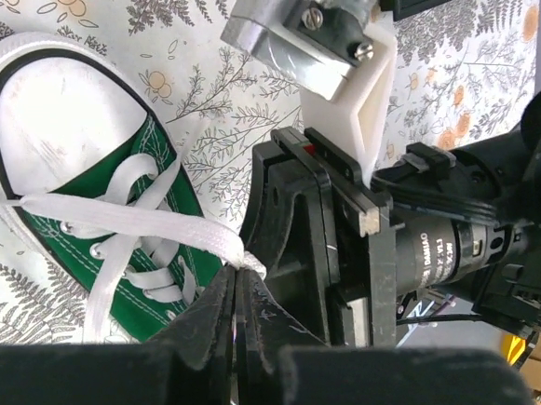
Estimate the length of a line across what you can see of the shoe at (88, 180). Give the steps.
True size ≈ 8.7 cm
Opposite edges: (12, 228), (165, 132)
Size in the image = √((165 - 12)² + (228 - 132)²) = 181 px
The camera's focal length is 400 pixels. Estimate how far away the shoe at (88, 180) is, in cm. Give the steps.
Distance = focal length · true size / size in the image = 400 · 8.7 / 181 = 19.2 cm
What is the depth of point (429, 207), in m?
0.156
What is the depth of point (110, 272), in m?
0.173
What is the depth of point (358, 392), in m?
0.031
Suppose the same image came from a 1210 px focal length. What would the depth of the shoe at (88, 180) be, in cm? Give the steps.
Distance = focal length · true size / size in the image = 1210 · 8.7 / 181 = 58.2 cm
